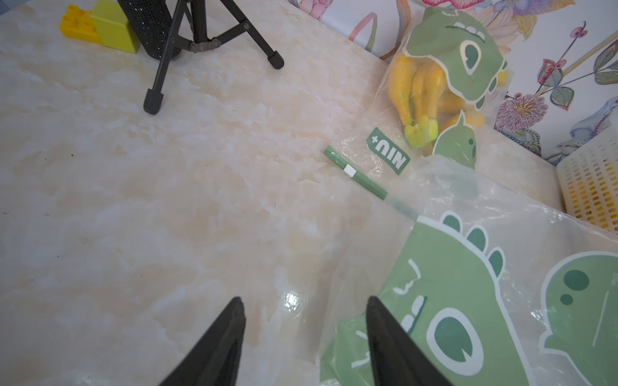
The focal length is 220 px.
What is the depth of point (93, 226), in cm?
16.8
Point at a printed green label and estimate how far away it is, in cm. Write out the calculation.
Pixel: (383, 146)
Edge pixels: (370, 135), (405, 167)
Size in the image = √((405 − 370)² + (167 − 135)²) = 47 px
Real size ≈ 6.1 cm
Distance = focal length × real size / size in the image = 220 × 6.1 / 47 = 28.6 cm
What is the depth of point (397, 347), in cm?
6.7
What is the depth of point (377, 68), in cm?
38.3
